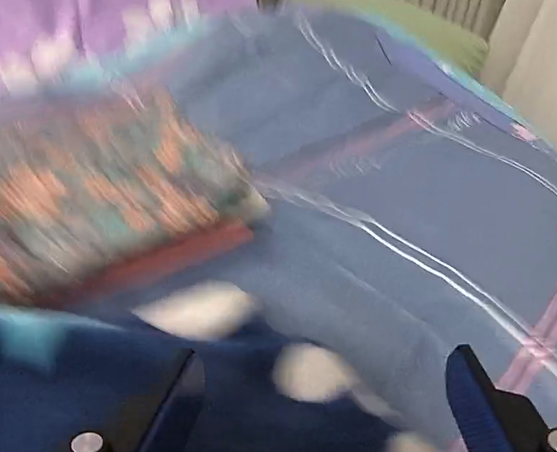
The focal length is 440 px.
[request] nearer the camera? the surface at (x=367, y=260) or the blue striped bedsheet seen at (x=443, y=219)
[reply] surface at (x=367, y=260)
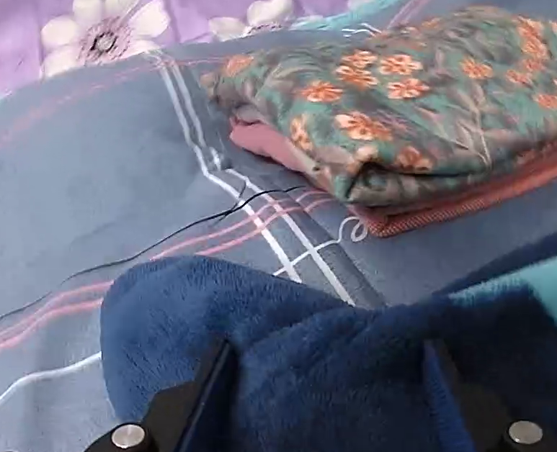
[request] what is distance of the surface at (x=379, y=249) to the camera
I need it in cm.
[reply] 18.4
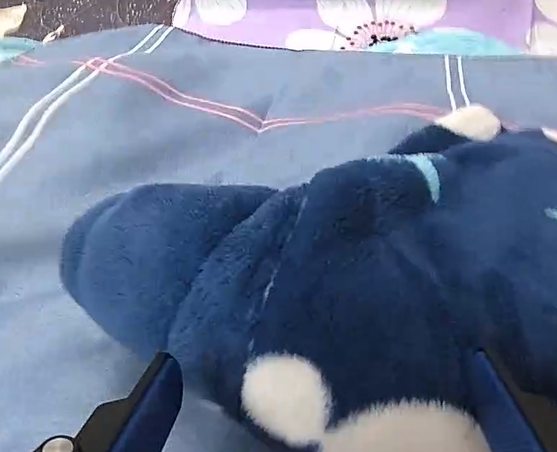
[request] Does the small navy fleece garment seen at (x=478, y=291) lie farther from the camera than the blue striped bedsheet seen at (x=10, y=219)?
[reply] No
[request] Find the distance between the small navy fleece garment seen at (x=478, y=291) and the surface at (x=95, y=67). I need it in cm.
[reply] 34.1
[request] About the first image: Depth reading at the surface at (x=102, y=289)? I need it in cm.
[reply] 28.8
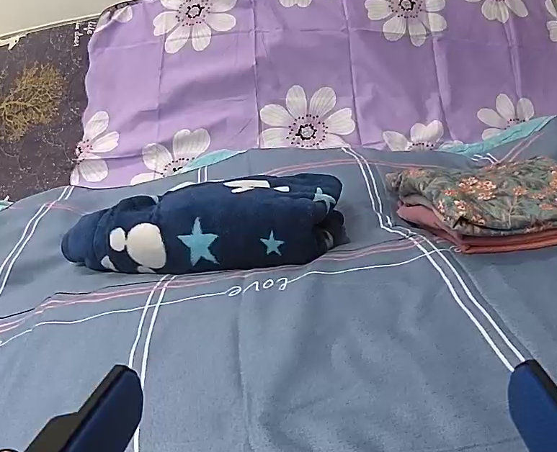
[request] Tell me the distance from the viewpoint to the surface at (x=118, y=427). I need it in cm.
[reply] 9.4
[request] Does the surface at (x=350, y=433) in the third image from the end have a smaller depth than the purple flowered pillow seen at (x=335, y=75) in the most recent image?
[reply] Yes
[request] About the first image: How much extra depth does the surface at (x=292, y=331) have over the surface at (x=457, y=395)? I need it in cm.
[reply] 19.1
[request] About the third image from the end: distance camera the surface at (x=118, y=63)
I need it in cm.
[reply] 50.4
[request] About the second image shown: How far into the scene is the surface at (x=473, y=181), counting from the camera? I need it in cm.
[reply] 17.2
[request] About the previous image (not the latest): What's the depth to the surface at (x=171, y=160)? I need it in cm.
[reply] 28.7
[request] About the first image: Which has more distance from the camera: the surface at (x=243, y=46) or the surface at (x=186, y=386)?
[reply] surface at (x=243, y=46)
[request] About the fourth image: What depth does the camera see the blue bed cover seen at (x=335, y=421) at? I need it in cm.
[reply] 28.7
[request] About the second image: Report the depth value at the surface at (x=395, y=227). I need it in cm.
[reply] 18.9
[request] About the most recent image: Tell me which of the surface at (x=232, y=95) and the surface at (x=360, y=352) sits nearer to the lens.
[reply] surface at (x=360, y=352)
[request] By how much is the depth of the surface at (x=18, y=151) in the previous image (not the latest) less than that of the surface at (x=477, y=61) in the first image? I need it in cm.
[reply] 58.8
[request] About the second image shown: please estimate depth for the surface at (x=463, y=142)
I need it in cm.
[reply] 17.2
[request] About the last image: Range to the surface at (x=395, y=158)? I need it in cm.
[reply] 85.2
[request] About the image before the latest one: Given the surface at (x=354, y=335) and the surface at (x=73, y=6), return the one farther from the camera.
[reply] surface at (x=73, y=6)
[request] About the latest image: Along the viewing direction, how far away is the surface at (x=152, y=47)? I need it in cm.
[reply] 110.6
